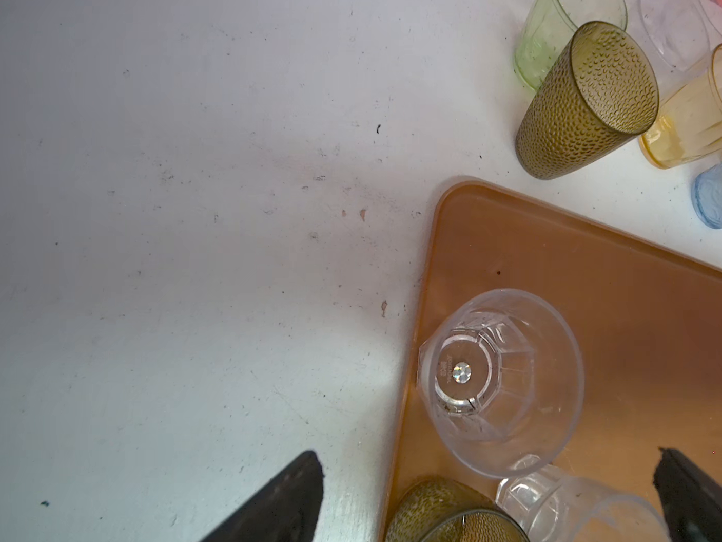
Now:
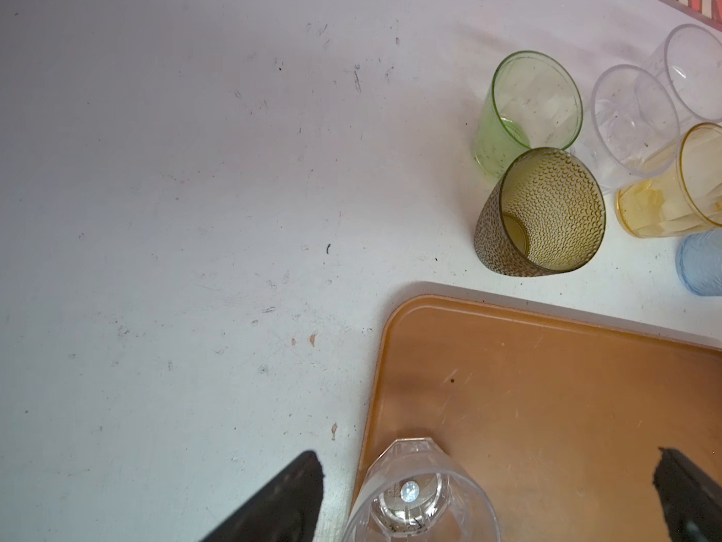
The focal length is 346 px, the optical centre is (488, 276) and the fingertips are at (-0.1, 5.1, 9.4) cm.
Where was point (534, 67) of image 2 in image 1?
out of view
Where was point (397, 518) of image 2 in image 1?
[449, 400]
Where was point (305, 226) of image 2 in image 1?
[355, 103]
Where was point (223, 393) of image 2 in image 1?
[272, 255]
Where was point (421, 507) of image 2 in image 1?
[473, 390]
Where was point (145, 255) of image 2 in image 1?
[193, 104]
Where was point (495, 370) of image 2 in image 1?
[537, 268]
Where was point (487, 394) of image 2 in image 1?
[531, 290]
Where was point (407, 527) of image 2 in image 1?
[460, 408]
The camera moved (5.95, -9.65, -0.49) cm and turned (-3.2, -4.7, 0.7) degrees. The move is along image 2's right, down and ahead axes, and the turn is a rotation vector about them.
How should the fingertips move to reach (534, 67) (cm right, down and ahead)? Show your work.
Same point in image 1: out of view, so can't triangulate
Depth by eye ≈ 26.2 cm
Right of the camera ≈ 3.5 cm
Down from the camera ≈ -14.8 cm
From the fingertips = (right, down, depth) − fingertips = (3.5, -14.8, 26.2) − (-0.1, 5.1, 9.4) = (3.6, -19.9, 16.8) cm
Between the fingers? no
